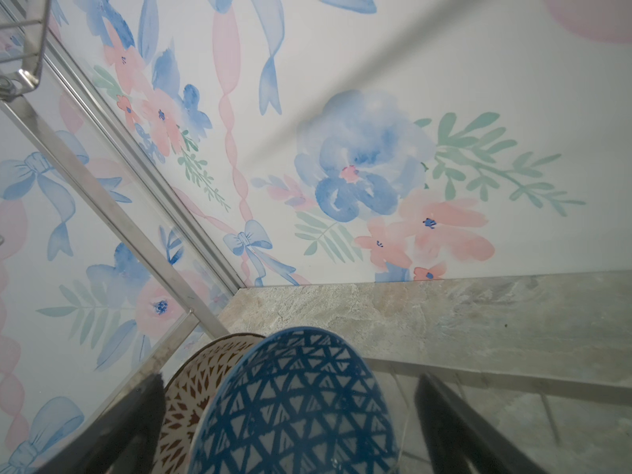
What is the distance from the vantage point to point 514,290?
255 mm

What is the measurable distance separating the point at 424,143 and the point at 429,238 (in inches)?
4.00

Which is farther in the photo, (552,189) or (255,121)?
(255,121)

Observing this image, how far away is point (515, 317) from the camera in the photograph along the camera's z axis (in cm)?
23.6

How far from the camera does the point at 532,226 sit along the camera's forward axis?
0.256 metres

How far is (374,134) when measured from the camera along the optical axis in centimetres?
27.4

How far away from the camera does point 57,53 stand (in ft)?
1.342

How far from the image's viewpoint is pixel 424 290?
30.9cm

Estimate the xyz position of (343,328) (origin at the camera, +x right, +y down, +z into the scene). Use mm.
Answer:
(30, 104, 325)

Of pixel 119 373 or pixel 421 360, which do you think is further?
pixel 119 373

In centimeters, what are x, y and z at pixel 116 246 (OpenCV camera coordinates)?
(-37.2, 1.6, 46.1)

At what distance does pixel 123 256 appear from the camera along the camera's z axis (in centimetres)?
46.7

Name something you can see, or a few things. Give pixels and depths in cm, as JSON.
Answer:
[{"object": "blue-lattice bowl", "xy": [292, 406], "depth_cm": 16.3}]

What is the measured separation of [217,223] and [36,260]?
0.932ft

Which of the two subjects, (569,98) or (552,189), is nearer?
(569,98)

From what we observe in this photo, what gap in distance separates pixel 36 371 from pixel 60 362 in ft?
0.090

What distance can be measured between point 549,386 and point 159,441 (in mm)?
247

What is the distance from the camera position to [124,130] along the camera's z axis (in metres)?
0.469
